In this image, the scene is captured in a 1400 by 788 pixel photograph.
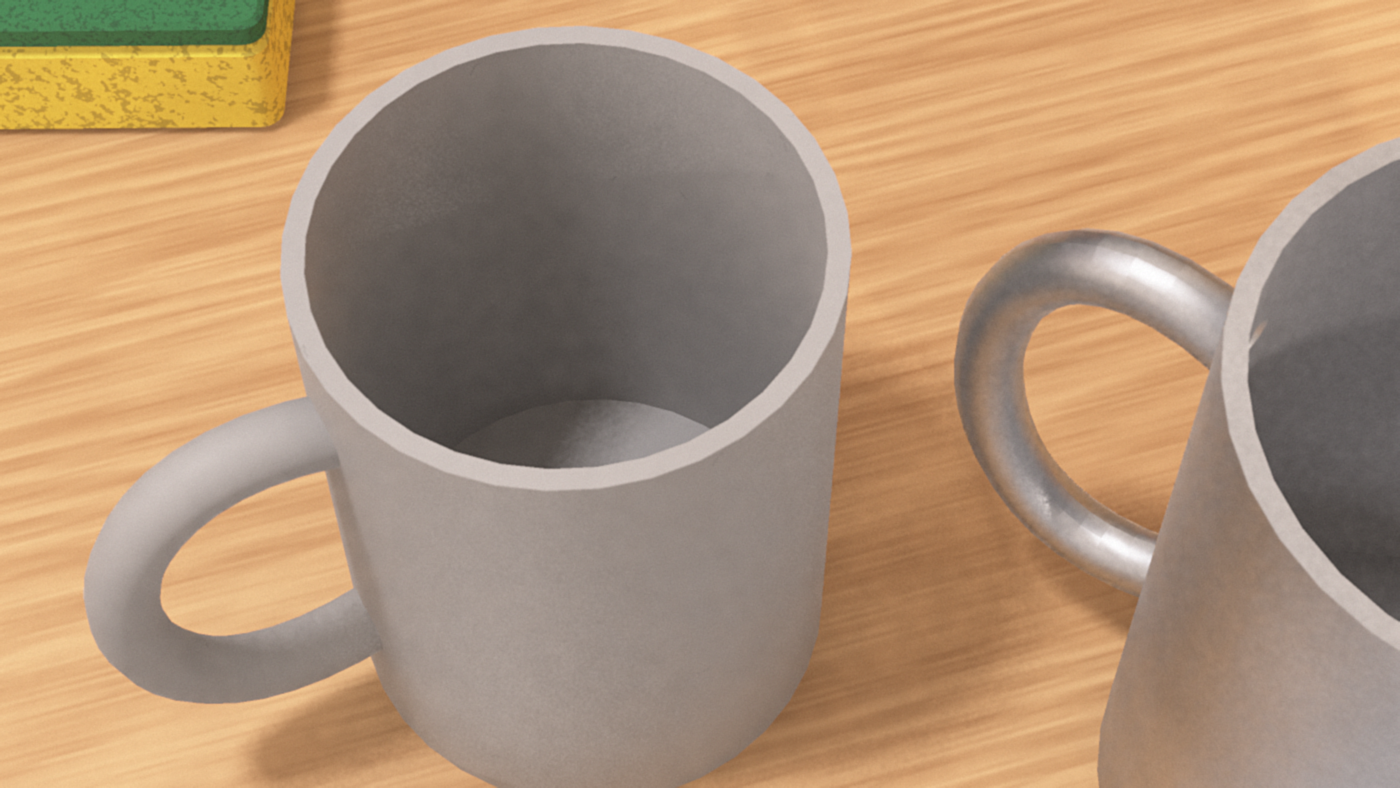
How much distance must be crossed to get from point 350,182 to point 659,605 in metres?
0.070

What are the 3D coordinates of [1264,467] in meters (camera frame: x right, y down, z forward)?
(0.064, 0.008, 0.288)

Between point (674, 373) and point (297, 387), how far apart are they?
0.065 meters

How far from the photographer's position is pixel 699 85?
0.343 meters

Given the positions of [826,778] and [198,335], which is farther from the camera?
[198,335]

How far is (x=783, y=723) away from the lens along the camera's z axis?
39.1cm

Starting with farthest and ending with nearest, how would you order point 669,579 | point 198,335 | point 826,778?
1. point 198,335
2. point 826,778
3. point 669,579

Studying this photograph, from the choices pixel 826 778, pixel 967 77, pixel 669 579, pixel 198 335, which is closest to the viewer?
pixel 669 579

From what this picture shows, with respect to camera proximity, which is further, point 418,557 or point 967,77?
point 967,77

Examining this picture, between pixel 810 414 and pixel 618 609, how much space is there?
1.44 inches

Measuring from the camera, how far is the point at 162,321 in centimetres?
43.1

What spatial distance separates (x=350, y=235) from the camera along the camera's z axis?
34.6 centimetres

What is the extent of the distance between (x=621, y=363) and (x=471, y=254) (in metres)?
0.042

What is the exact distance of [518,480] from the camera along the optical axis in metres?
0.306

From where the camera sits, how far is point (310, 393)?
12.81 inches

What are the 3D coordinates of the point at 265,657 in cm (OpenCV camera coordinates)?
(-6.2, 3.8, 36.5)

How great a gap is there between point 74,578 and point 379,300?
8.0 cm

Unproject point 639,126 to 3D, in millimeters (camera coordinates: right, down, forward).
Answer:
(-8, -37, 356)

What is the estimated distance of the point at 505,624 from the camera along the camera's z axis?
0.337 meters

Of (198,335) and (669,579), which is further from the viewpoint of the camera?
(198,335)

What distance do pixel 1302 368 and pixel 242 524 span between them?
0.557 feet

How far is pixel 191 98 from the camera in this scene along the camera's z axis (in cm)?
44.4

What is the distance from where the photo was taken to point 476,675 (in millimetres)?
354
